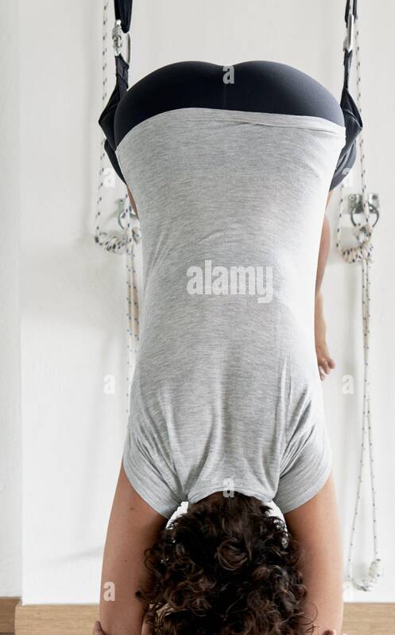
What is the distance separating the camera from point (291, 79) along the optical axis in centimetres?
142

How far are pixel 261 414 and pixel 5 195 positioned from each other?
4.37 ft

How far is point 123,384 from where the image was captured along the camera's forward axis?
7.67ft

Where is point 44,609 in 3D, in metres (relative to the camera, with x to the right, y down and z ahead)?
(-0.39, 0.75, 2.31)

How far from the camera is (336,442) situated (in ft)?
7.63

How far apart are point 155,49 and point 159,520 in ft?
4.44

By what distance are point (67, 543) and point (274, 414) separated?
3.97ft

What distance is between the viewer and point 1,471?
95.5 inches

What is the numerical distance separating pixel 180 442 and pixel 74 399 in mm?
1070

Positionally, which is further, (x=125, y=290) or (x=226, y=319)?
(x=125, y=290)

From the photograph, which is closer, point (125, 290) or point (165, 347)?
point (165, 347)

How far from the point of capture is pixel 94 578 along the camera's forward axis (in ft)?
7.65

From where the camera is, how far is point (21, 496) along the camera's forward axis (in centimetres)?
239

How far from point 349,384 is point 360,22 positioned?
3.05ft

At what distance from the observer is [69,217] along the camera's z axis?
2326mm

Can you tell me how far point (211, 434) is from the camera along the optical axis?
130cm

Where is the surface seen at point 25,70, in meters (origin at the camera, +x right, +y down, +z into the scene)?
(-0.44, -0.63, 2.30)

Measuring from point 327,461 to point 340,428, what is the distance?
3.21ft

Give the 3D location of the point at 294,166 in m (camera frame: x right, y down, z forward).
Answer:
(0.15, -0.23, 1.38)

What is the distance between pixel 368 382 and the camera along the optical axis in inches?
91.0
